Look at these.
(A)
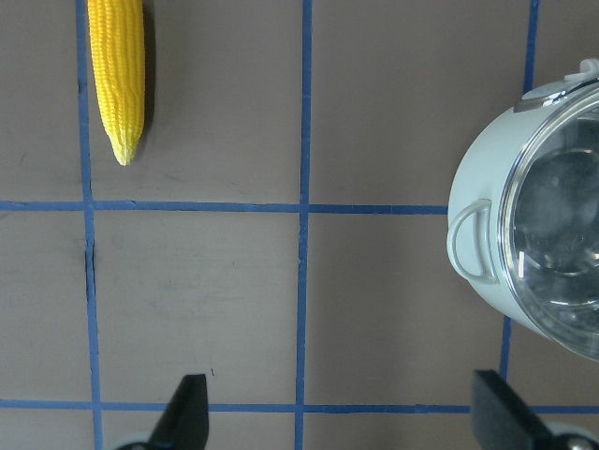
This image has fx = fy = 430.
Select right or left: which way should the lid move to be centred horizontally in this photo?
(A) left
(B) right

A

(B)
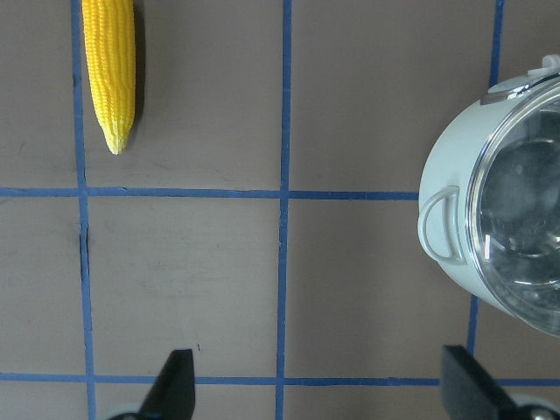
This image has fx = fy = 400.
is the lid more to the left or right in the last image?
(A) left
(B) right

B

